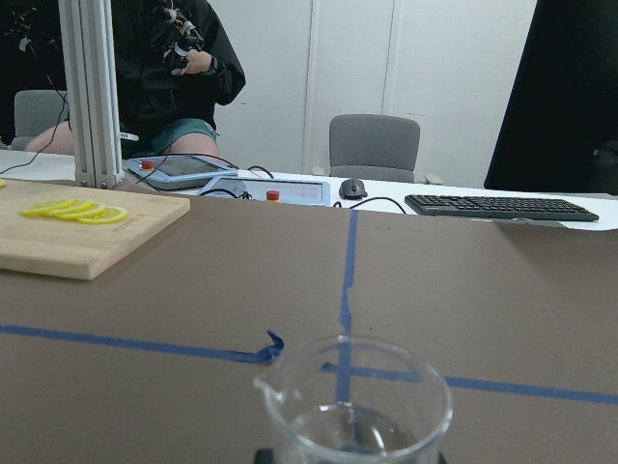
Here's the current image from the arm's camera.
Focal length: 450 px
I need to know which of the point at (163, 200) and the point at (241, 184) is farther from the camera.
the point at (241, 184)

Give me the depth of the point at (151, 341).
0.332 m

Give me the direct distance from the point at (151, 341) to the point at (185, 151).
1.267 m

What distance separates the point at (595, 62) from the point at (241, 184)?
0.747 m

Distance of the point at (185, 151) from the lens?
1.512 m

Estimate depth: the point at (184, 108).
1.637 m

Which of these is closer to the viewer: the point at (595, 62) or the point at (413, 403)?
the point at (413, 403)

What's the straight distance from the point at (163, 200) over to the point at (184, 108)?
1.133 m

